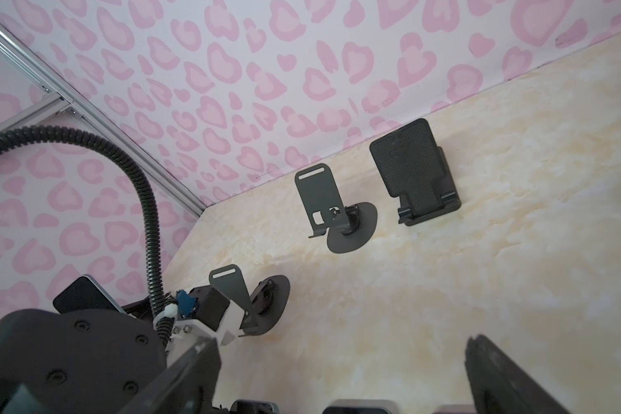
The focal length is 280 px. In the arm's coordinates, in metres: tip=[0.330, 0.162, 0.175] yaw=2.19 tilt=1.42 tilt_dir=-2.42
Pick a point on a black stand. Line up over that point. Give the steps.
Black stand: pixel (346, 222)
Going straight down, the gripper lands: below the picture
Offset right in the picture ≈ -0.061 m
Offset up in the picture ≈ 0.208 m
Picture right, in the arm's axes = (cos(yaw), sin(yaw)) = (cos(2.19), sin(2.19)) = (-0.580, 0.814)
Picture up, in the arm's axes = (-sin(yaw), cos(yaw)) = (-0.814, -0.580)
Move = offset right × picture right + offset up × picture up = -0.061 × (-0.580, 0.814) + 0.208 × (-0.814, -0.580) = (-0.134, -0.170) m
New position = tip + move = (0.330, 0.162) + (-0.134, -0.170) = (0.196, -0.008) m
Length of the move = √((-0.134)² + (-0.170)²) = 0.216 m
Lined up before the move (within 0.02 m)? 0.216 ≥ 0.02, so no
